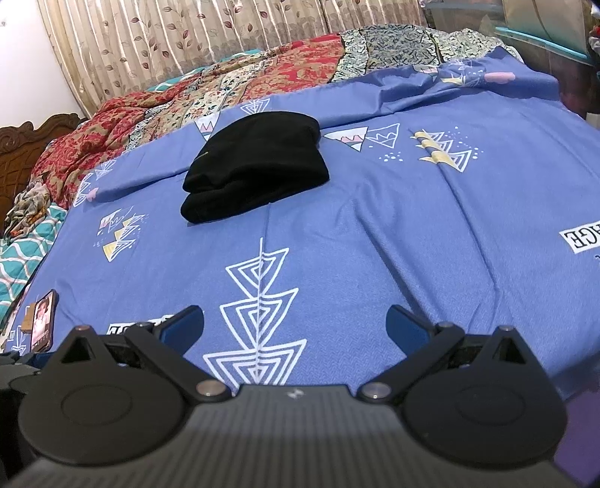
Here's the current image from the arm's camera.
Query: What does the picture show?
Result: A gripper faces a bed with a folded piece of cloth lying on its covers, with curtains and storage bins behind.
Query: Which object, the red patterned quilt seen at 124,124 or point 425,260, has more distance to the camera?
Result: The red patterned quilt seen at 124,124
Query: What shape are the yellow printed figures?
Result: Triangles.
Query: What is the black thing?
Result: It is a folded piece of dark fabric, perhaps a garment.
